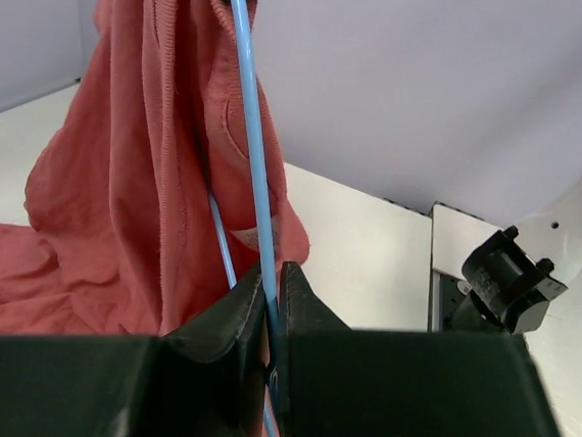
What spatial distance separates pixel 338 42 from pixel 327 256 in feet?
1.114

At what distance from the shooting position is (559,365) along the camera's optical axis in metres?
0.490

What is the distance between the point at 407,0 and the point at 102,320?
0.569 metres

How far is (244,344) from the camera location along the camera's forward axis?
7.2 cm

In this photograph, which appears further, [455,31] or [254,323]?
[455,31]

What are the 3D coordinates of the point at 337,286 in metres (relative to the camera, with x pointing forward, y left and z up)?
(0.506, -0.059, -0.086)

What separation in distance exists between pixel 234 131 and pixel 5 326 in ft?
1.077

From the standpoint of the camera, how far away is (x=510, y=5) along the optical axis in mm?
537

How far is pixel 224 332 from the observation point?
0.264 feet

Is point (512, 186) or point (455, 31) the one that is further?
point (512, 186)

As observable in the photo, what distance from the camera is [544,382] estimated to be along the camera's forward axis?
1.516 feet

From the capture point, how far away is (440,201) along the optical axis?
723 millimetres

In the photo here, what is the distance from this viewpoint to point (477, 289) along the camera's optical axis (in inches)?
16.61

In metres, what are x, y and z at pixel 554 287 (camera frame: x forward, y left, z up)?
(0.380, -0.254, -0.066)

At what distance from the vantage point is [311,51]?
0.646 meters

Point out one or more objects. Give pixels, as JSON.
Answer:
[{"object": "hanger", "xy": [253, 147]}]

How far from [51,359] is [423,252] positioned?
615 millimetres

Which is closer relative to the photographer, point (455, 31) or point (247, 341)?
point (247, 341)
